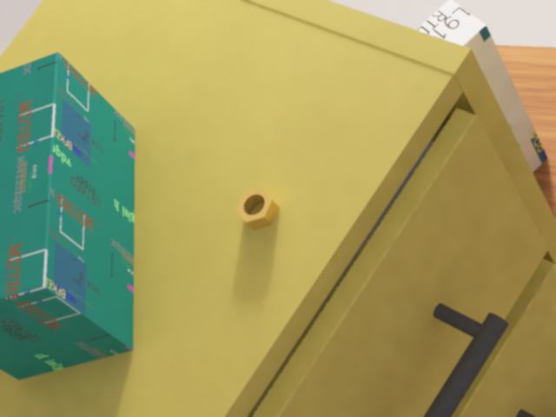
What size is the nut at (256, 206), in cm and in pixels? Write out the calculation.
Physical size ≈ 2.0 cm
Edges: (244, 193), (271, 224)
Size in the image = sqrt((271 - 244)^2 + (224 - 193)^2) = 41 px
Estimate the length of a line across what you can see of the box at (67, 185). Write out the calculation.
Physical size ≈ 14.3 cm
Edges: (67, 62), (67, 367)
Size in the image = 367 - 62 = 305 px
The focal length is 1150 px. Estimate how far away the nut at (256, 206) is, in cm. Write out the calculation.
Distance = focal length * physical size / size in the image = 1150 * 2.0 / 41 = 56.1 cm
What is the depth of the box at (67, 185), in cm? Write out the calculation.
Distance = focal length * physical size / size in the image = 1150 * 14.3 / 305 = 53.9 cm
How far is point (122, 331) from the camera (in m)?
0.523
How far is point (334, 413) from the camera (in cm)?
53.4
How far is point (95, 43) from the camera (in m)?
0.638
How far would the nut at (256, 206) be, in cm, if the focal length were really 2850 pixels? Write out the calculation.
Distance = focal length * physical size / size in the image = 2850 * 2.0 / 41 = 139.0 cm
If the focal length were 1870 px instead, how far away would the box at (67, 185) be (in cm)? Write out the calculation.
Distance = focal length * physical size / size in the image = 1870 * 14.3 / 305 = 87.7 cm
